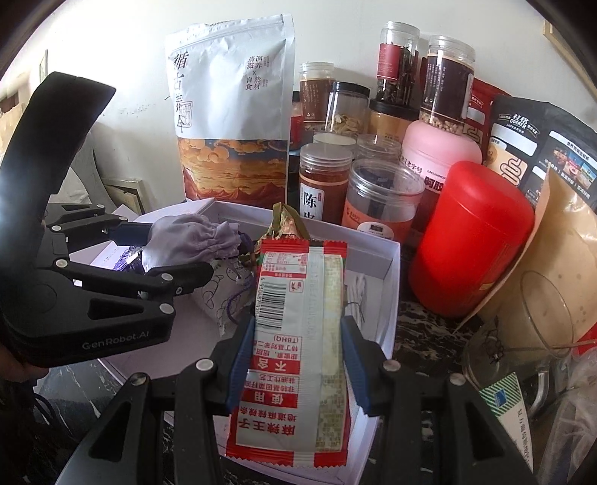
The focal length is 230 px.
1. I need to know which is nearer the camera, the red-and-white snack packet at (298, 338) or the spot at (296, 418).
Looks like the spot at (296, 418).
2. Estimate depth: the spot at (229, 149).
Around 0.241 m.
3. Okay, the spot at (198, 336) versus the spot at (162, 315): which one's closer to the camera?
the spot at (162, 315)
